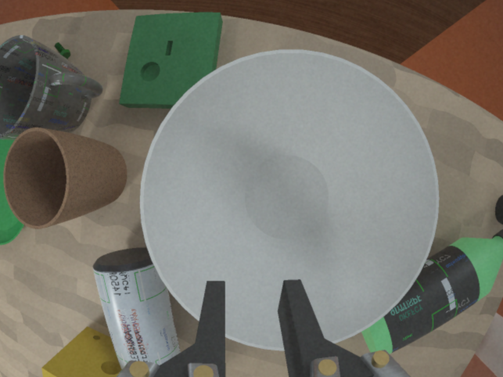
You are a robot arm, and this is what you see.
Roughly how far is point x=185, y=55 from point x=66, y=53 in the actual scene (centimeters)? 15 cm
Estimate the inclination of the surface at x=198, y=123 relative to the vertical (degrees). 33°
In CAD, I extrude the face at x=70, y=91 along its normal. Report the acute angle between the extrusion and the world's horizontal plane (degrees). 5°
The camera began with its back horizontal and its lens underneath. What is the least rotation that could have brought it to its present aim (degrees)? 4°
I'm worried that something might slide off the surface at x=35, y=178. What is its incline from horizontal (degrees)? 88°
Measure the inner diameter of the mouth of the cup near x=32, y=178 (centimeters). 7 cm
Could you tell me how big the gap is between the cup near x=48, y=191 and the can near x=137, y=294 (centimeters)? 4 cm
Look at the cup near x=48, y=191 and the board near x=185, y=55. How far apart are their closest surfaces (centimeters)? 4 cm
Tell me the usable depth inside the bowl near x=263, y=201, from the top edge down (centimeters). 8 cm
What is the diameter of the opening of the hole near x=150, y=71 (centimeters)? 2 cm
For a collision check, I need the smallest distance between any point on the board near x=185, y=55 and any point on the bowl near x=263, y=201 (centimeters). 3 cm
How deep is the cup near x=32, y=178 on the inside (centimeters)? 10 cm
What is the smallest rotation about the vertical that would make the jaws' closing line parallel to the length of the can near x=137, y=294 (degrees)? 84°
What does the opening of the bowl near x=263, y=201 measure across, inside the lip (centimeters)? 20 cm
